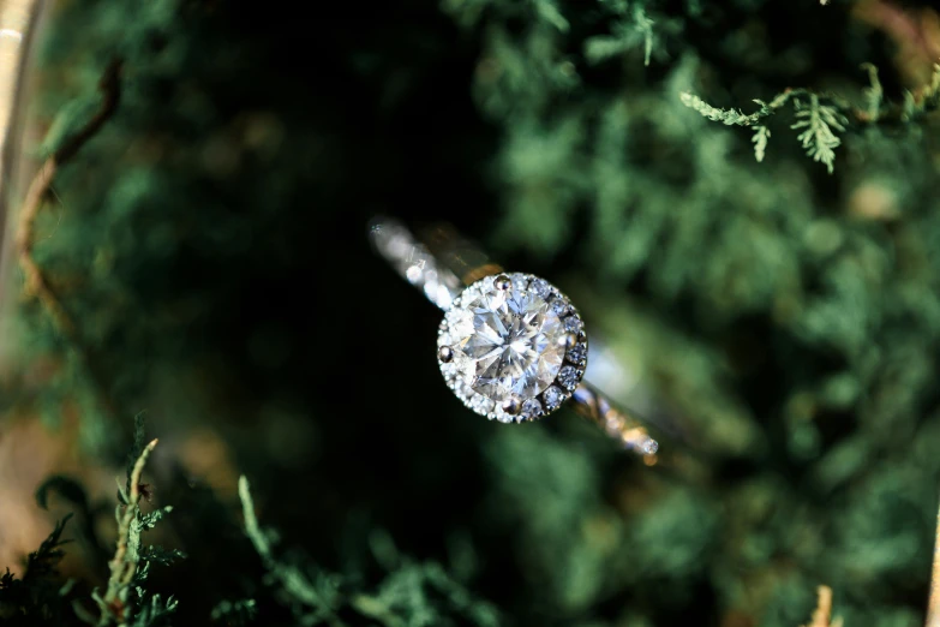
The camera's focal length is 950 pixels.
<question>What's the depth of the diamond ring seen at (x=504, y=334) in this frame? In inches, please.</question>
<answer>2.1</answer>
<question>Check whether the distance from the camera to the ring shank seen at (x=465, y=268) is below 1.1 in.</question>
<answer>no</answer>
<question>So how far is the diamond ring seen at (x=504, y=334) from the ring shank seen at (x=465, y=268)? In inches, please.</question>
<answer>0.4</answer>
